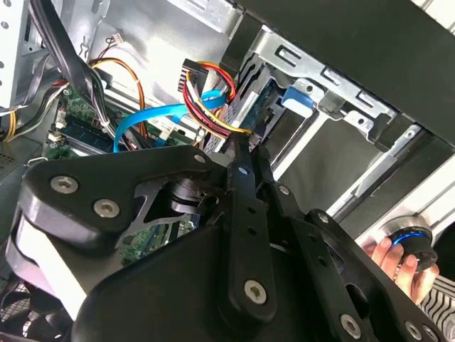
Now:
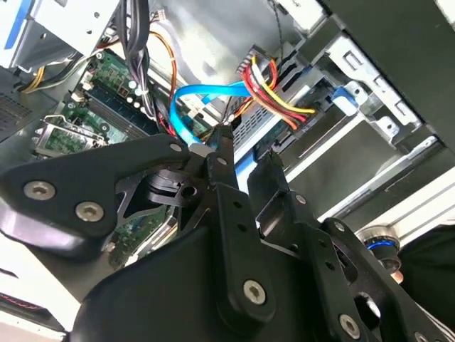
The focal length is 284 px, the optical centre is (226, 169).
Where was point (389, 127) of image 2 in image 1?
[360, 121]
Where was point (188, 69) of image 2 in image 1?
[159, 88]
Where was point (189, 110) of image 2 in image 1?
[160, 131]
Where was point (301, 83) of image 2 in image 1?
[251, 88]
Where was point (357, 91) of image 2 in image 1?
[309, 88]
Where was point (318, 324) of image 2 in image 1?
on the gripper
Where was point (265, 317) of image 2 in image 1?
on the gripper
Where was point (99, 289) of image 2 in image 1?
on the gripper
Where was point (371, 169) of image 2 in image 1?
[359, 168]
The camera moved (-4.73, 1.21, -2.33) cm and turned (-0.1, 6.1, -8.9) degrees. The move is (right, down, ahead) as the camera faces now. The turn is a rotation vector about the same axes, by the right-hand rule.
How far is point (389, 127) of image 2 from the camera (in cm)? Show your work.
In image 1: (360, 121)
Lens distortion: small
Without the rotation = (360, 121) rotated by (0.1, -6.1, 8.9) degrees = (330, 141)
Disparity in x = 330 - 389 = -59 px
Pixels from centre = 330 - 226 = 104 px
Depth = (focal length * move right - pixels from centre * move ahead) / disparity = (284 * (-4.73) - 104 * (-2.33)) / (-59) = (-1343.32 - (-242.32)) / (-59) = -1101 / (-59) = 18.7 cm
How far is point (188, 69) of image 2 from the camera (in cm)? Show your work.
In image 1: (159, 88)
Lens distortion: small
Without the rotation = (159, 88) rotated by (0.1, -6.1, 8.9) degrees = (140, 73)
Disparity in x = 140 - 188 = -48 px
Pixels from centre = 140 - 226 = -86 px
Depth = (focal length * move right - pixels from centre * move ahead) / disparity = (284 * (-4.73) - (-86) * (-2.33)) / (-48) = (-1343.32 - 200.38) / (-48) = -1543.7 / (-48) = 32.2 cm
